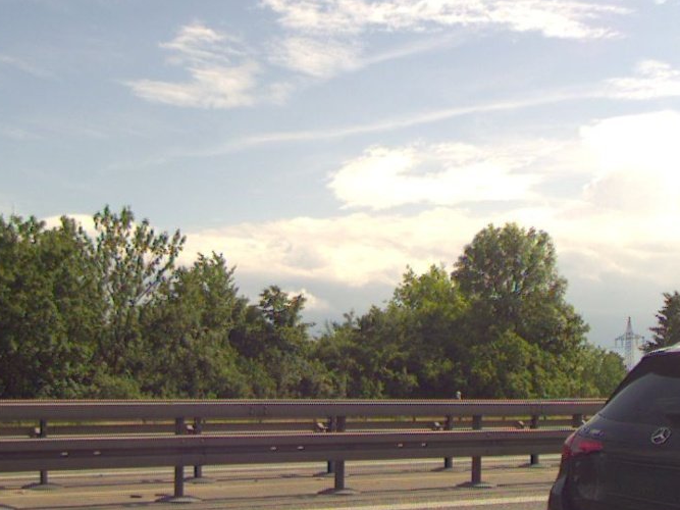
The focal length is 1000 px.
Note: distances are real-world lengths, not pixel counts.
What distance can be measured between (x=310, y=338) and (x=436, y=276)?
1389 cm

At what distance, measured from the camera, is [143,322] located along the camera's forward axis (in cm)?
4335

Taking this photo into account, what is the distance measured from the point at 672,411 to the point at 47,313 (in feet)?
101

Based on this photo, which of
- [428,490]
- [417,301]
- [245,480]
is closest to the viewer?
[428,490]

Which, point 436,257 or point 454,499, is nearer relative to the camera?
point 454,499

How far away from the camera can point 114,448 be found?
9889mm

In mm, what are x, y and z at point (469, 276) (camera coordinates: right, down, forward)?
(6040, 1021, 47652)

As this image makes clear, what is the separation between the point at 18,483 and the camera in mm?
11222

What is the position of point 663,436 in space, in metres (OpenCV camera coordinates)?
(1.34, 0.73, 4.21)

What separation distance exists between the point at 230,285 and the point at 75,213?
16067 mm

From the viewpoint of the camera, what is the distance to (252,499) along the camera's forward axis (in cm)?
989

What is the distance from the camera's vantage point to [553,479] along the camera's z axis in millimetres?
4490

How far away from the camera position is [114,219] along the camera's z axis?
3927 cm

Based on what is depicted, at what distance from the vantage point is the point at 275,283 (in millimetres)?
43070

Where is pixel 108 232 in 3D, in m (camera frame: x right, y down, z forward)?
(-8.74, -0.81, 37.59)

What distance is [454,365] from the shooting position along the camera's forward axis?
43142 mm

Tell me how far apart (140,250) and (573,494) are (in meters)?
34.9

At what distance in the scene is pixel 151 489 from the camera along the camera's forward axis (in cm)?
1045

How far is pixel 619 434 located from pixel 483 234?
44011mm

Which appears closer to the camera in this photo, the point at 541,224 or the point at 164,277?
the point at 164,277

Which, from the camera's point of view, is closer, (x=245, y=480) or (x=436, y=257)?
(x=245, y=480)

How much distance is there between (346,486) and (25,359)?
24654 mm

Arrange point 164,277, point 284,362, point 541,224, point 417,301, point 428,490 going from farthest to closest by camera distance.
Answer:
point 417,301
point 541,224
point 284,362
point 164,277
point 428,490
